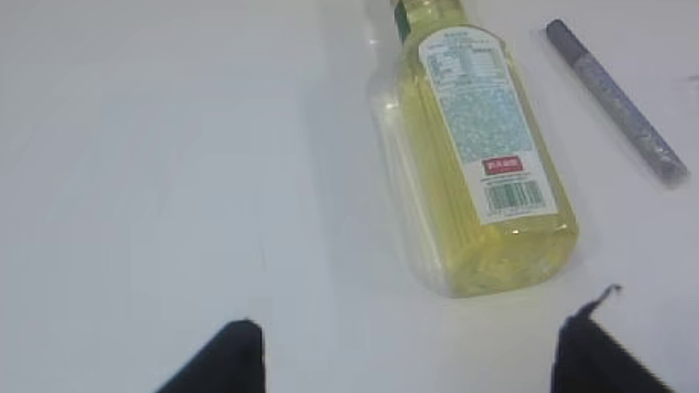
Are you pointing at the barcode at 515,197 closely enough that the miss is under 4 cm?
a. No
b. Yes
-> a
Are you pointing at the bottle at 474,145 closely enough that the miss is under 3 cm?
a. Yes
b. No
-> b
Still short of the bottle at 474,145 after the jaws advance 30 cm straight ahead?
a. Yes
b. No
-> b
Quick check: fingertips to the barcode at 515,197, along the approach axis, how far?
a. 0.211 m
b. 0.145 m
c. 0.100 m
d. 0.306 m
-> a
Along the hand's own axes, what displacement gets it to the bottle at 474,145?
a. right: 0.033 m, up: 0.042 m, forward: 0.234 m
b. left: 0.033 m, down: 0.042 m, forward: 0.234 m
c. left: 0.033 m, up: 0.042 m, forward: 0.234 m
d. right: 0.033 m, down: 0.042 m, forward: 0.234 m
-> d
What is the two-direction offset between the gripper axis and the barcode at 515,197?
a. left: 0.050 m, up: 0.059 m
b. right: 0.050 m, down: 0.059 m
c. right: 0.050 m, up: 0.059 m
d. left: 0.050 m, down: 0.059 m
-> b
